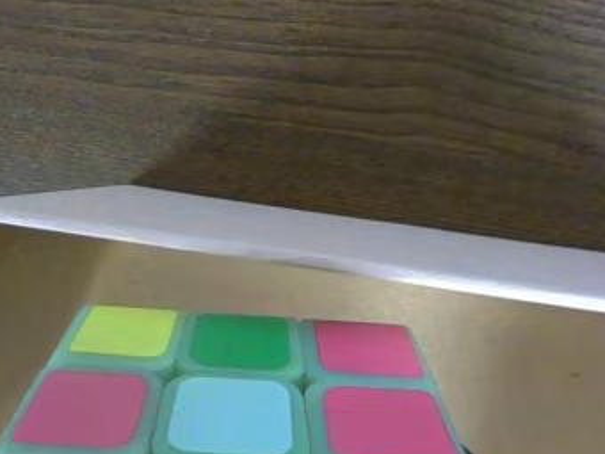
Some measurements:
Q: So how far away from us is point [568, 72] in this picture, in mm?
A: About 189 millimeters from the camera.
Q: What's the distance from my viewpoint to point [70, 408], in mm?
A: Close to 76 millimeters.
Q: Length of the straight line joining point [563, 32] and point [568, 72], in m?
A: About 0.012 meters.
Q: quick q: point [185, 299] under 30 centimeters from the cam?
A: yes
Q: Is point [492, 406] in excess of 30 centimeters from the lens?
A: no
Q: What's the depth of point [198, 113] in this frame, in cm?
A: 19.3 centimeters, roughly.
